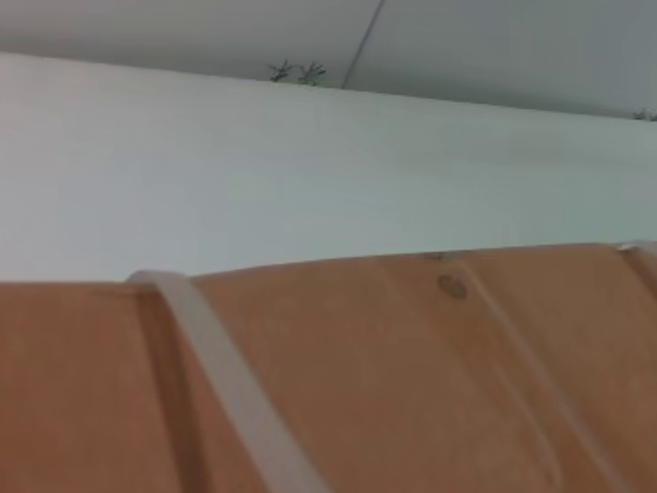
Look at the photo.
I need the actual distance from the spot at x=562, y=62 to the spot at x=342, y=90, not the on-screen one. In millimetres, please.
173 mm.

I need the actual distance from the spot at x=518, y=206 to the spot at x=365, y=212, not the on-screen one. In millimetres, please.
111 mm.

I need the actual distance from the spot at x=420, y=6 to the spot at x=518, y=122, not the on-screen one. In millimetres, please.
112 mm.

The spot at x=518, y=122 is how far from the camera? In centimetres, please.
69.4 cm.

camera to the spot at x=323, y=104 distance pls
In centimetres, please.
60.4 cm.

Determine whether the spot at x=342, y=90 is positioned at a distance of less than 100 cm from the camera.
Yes.

